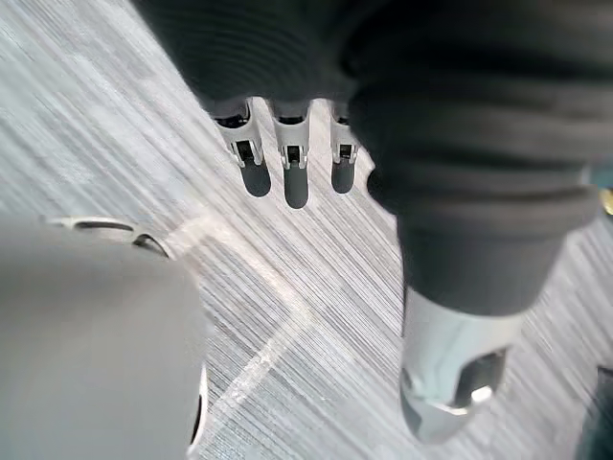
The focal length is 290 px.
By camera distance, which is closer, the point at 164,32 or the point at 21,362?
the point at 164,32

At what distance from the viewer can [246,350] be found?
0.521 meters

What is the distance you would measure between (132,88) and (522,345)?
1.154 m

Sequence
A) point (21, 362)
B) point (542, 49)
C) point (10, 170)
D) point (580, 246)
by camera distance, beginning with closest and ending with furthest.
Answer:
1. point (542, 49)
2. point (21, 362)
3. point (10, 170)
4. point (580, 246)

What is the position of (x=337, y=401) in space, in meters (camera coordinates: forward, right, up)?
(0.582, 0.048, -0.329)

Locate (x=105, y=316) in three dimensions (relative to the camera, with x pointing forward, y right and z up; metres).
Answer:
(0.194, -0.140, -0.053)

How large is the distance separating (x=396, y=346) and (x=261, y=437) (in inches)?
13.17

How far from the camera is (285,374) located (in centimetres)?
54.6

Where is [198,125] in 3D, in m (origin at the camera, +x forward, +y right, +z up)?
(0.538, -0.215, 0.211)

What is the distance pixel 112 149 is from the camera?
0.478 metres

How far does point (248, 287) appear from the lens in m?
0.535

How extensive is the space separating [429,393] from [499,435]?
3.172 feet

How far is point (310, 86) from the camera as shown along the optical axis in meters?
0.072

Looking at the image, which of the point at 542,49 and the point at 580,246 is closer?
the point at 542,49

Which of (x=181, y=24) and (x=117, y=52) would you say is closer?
(x=181, y=24)

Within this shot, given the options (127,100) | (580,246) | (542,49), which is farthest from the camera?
(580,246)

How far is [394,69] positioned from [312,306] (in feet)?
1.832

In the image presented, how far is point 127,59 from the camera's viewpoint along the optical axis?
0.507 meters

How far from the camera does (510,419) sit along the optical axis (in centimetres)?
79.8

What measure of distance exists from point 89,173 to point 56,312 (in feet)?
1.297

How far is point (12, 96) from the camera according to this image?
0.435 metres

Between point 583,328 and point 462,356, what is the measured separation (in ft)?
4.436

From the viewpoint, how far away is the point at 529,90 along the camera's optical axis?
0.150 ft
